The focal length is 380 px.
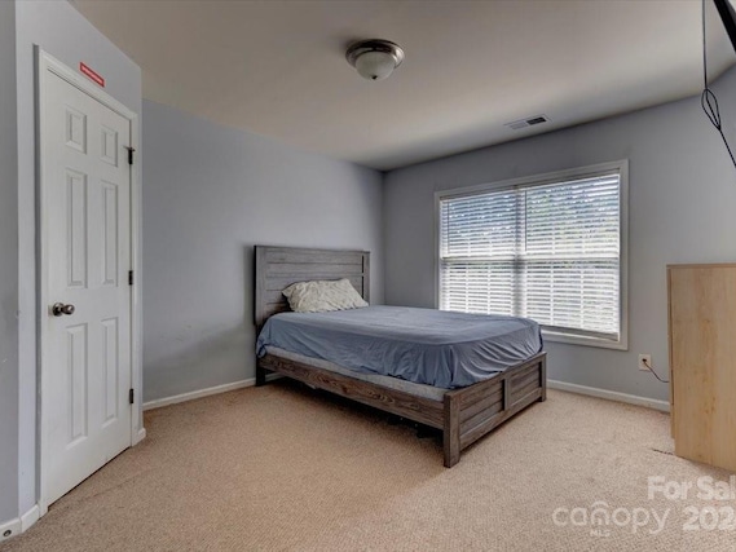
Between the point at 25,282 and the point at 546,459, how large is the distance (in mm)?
2788

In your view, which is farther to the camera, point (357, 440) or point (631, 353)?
point (631, 353)

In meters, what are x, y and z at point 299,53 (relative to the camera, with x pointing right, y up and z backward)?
(-0.42, 1.35, -2.27)

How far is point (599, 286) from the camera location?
329 centimetres

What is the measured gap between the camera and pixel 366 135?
3659 millimetres

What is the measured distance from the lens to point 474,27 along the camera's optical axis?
2.03 m

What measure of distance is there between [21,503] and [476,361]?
2.31 metres

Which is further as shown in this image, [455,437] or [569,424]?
[569,424]

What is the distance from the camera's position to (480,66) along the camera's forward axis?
7.91 feet

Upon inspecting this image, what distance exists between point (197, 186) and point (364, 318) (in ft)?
6.09

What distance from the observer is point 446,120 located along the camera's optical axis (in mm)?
3305

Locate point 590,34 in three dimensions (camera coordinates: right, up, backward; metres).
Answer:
(1.23, 1.34, -2.08)

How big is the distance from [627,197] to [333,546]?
331 cm

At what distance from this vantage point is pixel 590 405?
306 centimetres

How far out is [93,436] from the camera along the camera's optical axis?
6.61ft

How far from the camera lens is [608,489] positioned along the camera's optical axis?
74.2 inches

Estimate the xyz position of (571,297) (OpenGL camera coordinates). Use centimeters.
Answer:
(187, -20, -346)

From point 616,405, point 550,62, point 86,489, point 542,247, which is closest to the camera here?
point 86,489

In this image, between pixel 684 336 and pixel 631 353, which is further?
pixel 631 353

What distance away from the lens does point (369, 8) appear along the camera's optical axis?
6.18 feet

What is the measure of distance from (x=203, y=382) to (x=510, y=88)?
343 cm

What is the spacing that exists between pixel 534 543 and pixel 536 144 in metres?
3.32

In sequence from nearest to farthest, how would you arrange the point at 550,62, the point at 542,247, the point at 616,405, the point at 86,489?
the point at 86,489 < the point at 550,62 < the point at 616,405 < the point at 542,247
